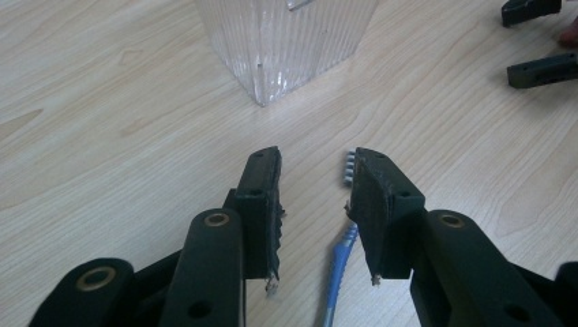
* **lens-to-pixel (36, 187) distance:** 19.5 cm
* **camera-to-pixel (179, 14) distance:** 25.1 cm
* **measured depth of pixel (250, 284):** 18.2 cm
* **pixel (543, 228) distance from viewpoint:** 20.4 cm
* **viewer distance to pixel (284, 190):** 20.4 cm
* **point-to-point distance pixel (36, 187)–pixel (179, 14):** 17.2 cm
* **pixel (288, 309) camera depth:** 17.8 cm
